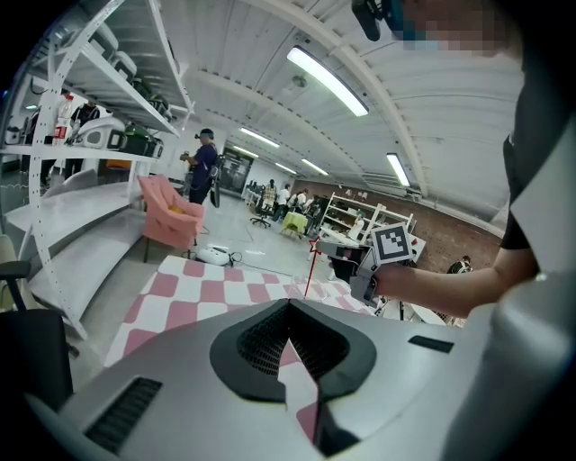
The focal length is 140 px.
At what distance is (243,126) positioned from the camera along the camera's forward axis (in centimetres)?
381.6

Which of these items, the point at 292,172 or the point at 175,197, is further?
the point at 292,172

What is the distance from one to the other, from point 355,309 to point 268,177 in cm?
553.7

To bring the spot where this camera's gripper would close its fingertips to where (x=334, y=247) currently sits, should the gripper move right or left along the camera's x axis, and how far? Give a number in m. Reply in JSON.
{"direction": "right", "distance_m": 0.091}

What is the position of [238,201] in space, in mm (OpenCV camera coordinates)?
(-2041, -1255, 5404)

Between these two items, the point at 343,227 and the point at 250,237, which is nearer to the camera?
the point at 250,237

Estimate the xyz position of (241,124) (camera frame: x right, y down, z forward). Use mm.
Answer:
(-1530, -3602, 3764)

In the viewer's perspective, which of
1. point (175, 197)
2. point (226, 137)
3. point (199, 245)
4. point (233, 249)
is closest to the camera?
point (175, 197)

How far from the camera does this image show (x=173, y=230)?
3.599 ft

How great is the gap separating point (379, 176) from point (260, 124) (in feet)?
12.958

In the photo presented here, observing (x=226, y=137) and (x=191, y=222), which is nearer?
(x=191, y=222)

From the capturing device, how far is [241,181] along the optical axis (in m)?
5.204

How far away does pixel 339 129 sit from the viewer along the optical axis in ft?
7.977

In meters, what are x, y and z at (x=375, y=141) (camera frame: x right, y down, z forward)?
(1.845, -1.867, 2.230)

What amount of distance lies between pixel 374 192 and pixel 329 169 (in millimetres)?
1881

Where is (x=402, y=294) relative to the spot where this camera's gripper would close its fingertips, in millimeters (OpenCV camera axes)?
(214, 69, 90)

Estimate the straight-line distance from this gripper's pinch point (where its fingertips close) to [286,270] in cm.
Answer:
215.0

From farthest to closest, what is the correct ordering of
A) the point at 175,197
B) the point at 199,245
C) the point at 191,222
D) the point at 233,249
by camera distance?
the point at 233,249
the point at 199,245
the point at 175,197
the point at 191,222

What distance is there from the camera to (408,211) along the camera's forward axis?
121.95 inches

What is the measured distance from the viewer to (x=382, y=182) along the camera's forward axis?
3.423 meters

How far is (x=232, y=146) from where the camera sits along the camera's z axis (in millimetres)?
4685

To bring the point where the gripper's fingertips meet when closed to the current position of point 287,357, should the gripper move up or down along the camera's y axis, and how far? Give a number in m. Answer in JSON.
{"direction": "down", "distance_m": 0.249}

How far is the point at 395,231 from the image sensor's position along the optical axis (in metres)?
0.201

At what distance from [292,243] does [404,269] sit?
11.109ft

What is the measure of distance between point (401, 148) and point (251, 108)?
140.74 inches

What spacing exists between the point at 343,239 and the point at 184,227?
2.375m

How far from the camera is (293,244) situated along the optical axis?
3.544 meters
